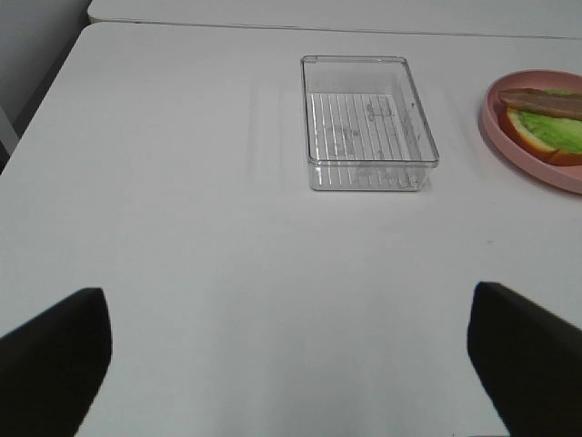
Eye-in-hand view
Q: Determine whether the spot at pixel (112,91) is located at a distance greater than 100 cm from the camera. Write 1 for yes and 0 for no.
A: 0
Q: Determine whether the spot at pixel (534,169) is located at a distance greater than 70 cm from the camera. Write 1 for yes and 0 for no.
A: 0
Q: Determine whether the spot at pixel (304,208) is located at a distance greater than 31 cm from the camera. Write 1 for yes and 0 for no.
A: 1
